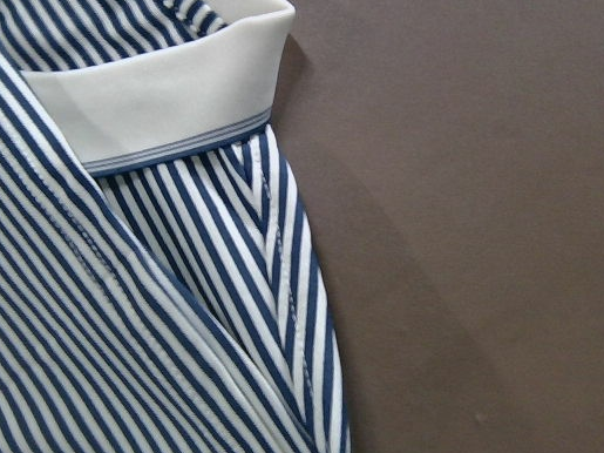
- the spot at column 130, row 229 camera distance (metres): 0.198
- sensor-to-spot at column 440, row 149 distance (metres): 0.193
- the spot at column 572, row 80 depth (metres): 0.189
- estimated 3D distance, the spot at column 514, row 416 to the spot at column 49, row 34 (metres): 0.221
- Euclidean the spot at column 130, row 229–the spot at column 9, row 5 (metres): 0.106
